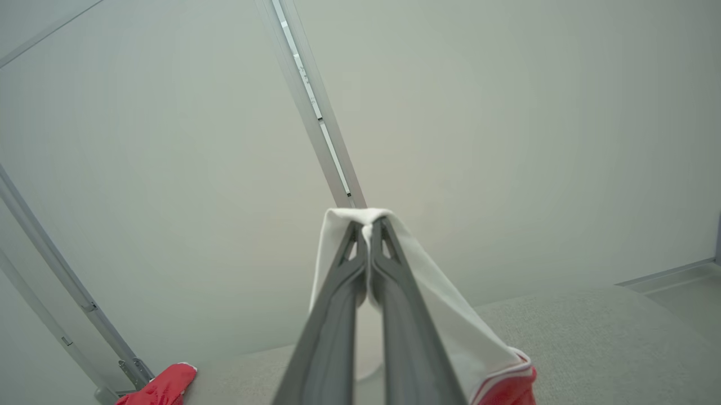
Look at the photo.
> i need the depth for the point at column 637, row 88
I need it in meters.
about 0.611m
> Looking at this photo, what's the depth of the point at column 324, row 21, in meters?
about 0.625m
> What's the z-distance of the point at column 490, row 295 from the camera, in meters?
about 0.809m
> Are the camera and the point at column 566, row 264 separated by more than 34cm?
yep
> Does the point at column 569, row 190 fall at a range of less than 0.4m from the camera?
nope
